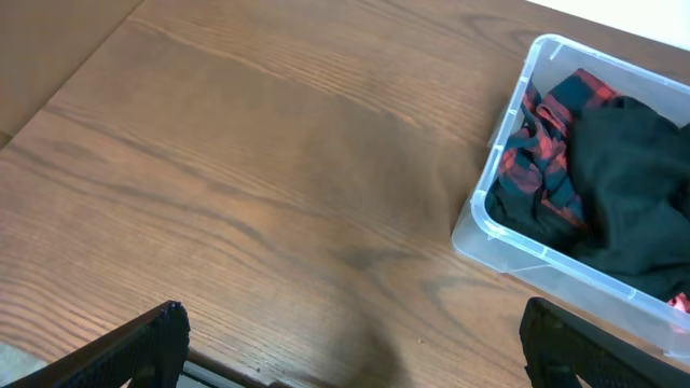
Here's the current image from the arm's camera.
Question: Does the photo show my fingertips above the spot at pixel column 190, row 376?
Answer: yes

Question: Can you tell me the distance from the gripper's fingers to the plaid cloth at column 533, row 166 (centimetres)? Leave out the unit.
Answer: 36.1

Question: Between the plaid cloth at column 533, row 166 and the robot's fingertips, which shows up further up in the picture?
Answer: the plaid cloth at column 533, row 166

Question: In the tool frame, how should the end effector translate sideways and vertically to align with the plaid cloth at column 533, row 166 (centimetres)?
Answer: 20.5 right; 6.9 down

